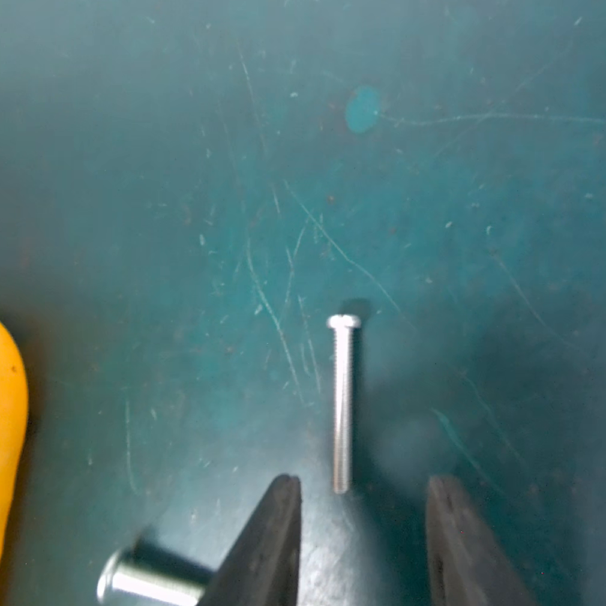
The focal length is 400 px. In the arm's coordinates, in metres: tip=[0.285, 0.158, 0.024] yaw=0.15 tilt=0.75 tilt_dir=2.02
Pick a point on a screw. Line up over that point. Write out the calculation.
Screw: pixel (344, 323)
Spot straight below the gripper: (360, 492)
Gap right in the picture: about -0.004 m
Gap up in the picture: about 0.042 m
Picture right, in the arm's axes = (cos(yaw), sin(yaw)) = (cos(0.15), sin(0.15)) = (0.989, 0.149)
Picture up, in the arm's axes = (-sin(yaw), cos(yaw)) = (-0.149, 0.989)
Move = gap right * picture right + gap up * picture up = -0.004 * (0.989, 0.149) + 0.042 * (-0.149, 0.989) = (-0.010, 0.041) m
New position = tip + move = (0.285, 0.158) + (-0.010, 0.041) = (0.275, 0.199) m
Length of the move = sqrt((-0.010)^2 + 0.041^2) = 0.042 m
Lined up already (within 0.02 m)? 0.042 >= 0.02, so no
